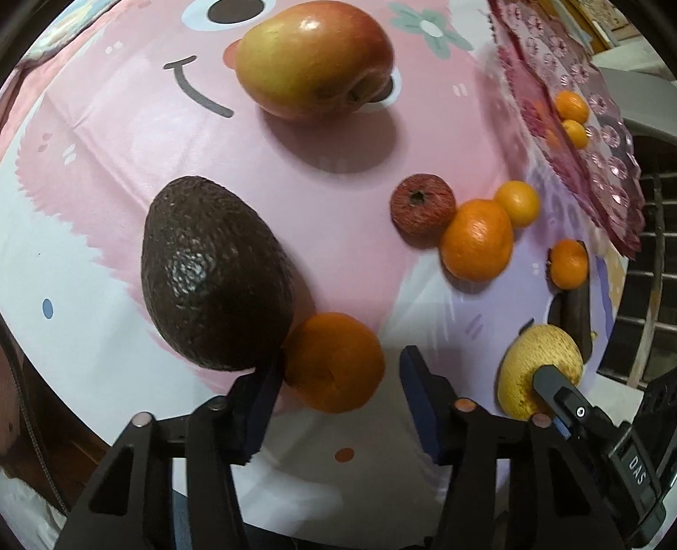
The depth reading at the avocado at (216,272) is 3.0 inches.
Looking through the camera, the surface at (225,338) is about 3.1 inches away.
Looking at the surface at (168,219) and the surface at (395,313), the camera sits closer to the surface at (168,219).
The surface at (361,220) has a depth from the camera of 5.4 inches.
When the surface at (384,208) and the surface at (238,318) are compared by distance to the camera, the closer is the surface at (238,318).
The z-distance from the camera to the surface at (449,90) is 5.9 inches.
